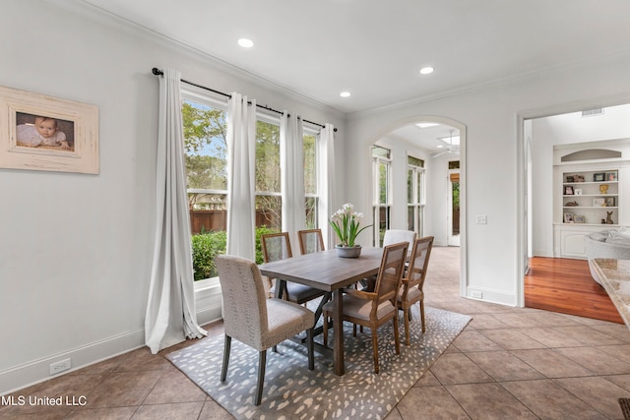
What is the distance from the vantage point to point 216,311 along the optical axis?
133 inches

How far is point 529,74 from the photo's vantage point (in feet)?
11.8

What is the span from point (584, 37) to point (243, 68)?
349cm

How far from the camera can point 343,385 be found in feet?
7.00

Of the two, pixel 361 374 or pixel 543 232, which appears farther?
pixel 543 232

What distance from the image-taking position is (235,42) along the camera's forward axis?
2.93m

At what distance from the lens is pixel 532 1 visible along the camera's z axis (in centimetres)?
232

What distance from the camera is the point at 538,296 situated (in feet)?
13.6

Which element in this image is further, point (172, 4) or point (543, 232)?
point (543, 232)

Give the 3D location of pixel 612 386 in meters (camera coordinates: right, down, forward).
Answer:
(2.12, 1.25, 2.11)

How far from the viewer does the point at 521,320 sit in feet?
10.9

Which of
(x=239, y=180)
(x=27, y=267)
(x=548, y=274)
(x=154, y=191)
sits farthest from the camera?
(x=548, y=274)

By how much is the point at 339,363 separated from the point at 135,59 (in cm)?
315

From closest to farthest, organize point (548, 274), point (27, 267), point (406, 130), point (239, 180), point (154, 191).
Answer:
point (27, 267) < point (154, 191) < point (239, 180) < point (548, 274) < point (406, 130)

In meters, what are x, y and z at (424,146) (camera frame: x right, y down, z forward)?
(3.04, -1.77, 8.23)

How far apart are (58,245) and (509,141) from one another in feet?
15.7

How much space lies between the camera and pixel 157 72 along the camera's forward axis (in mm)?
2766

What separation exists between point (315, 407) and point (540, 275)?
529 cm

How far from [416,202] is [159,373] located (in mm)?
7697

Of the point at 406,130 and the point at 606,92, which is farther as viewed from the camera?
the point at 406,130

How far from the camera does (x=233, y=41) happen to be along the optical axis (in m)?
2.91

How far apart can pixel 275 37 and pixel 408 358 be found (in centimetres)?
314

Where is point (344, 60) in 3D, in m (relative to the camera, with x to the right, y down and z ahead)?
(0.32, -1.67, 3.31)
